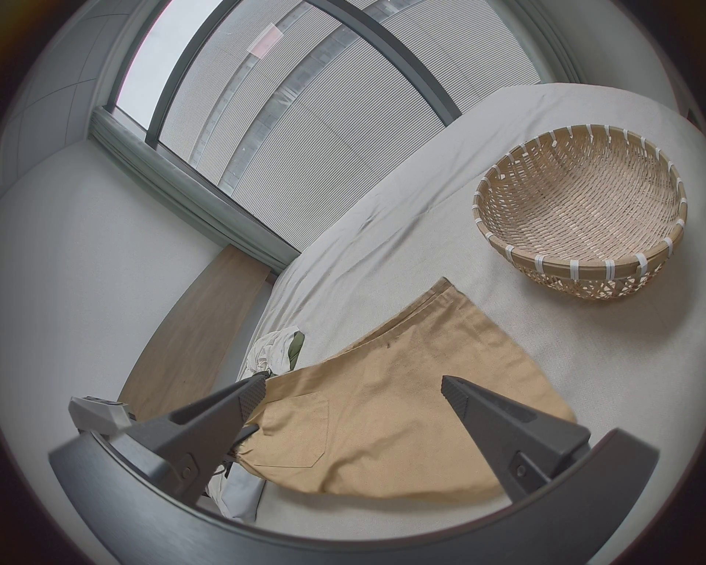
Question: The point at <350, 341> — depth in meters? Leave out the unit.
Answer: 0.376

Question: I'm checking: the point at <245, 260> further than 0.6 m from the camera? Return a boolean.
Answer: True

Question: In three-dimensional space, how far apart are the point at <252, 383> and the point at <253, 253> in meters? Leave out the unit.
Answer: 1.451

